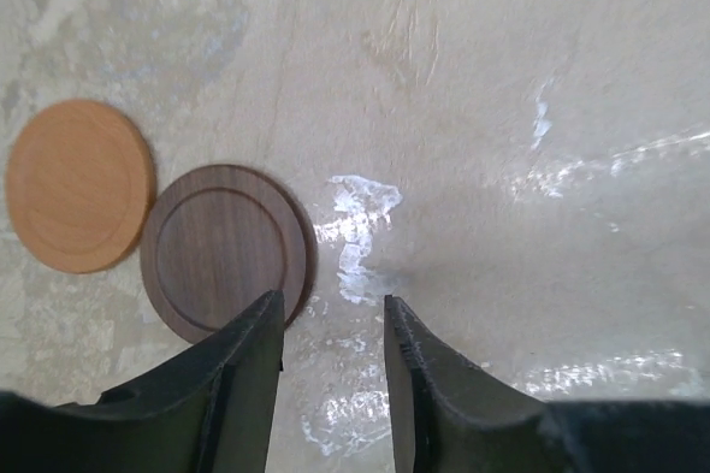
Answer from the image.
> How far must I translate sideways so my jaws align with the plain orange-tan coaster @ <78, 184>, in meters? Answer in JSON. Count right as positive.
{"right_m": -0.136}
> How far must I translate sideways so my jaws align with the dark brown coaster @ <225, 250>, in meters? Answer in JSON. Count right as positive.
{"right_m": -0.055}
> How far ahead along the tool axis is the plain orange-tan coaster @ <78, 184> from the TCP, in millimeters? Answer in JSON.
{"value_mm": 97}
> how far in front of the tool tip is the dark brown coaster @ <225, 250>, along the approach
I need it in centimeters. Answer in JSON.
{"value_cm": 5.9}
